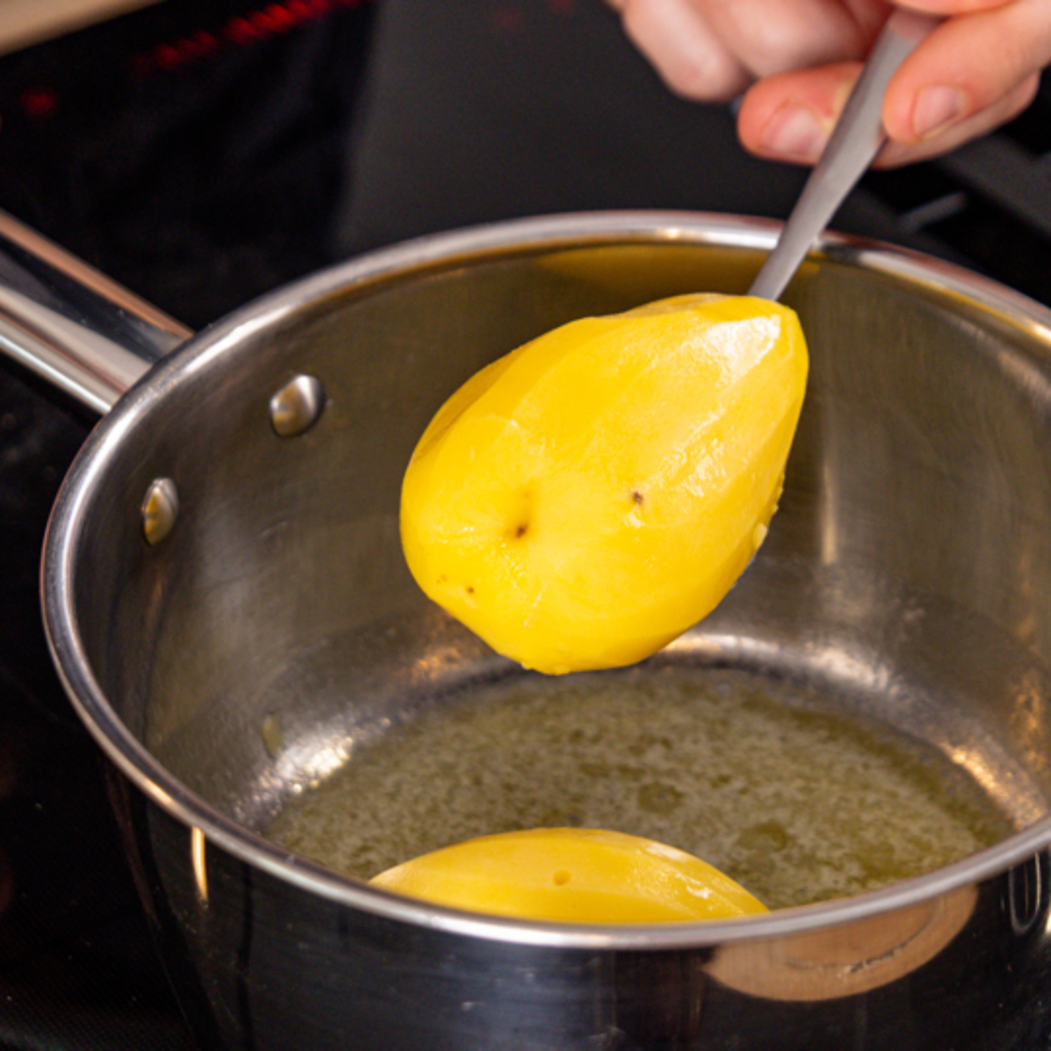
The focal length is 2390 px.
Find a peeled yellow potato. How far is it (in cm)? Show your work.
Pixel: (608, 479)
Opposite edges: (444, 608), (798, 324)
Apparent size = sqrt((798 - 444)^2 + (608 - 324)^2) = 454 px
Real size ≈ 6.8 cm
Distance = focal length * real size / apparent size = 2390 * 6.8 / 454 = 35.8 cm
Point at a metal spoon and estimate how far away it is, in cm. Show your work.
Pixel: (843, 152)
Opposite edges: (765, 298), (915, 12)
Apparent size = sqrt((915 - 765)^2 + (298 - 12)^2) = 323 px
Real size ≈ 5.5 cm
Distance = focal length * real size / apparent size = 2390 * 5.5 / 323 = 40.7 cm
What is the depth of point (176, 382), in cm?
37.8
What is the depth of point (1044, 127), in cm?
51.2
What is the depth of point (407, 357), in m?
0.415
